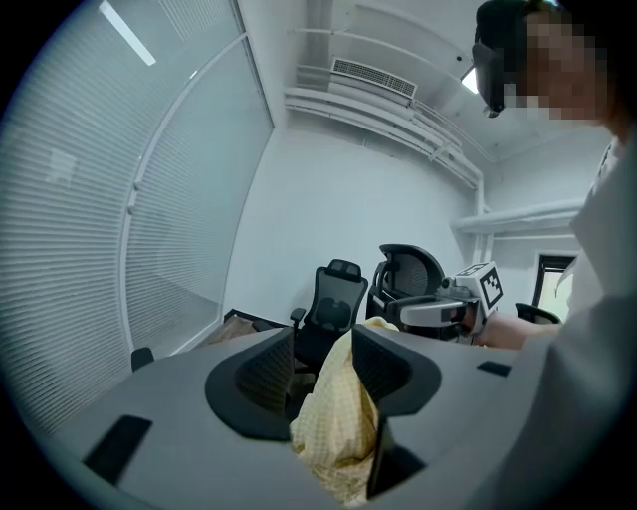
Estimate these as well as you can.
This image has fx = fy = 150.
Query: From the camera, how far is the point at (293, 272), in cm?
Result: 169.1 cm.
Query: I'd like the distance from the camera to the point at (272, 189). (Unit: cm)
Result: 165.1 cm.
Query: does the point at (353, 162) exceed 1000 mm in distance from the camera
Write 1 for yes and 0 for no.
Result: 1
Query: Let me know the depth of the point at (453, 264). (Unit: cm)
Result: 184.7 cm.
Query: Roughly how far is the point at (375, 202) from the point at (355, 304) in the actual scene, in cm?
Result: 124.6 cm.
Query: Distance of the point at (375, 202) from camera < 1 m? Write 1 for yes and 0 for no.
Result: 0
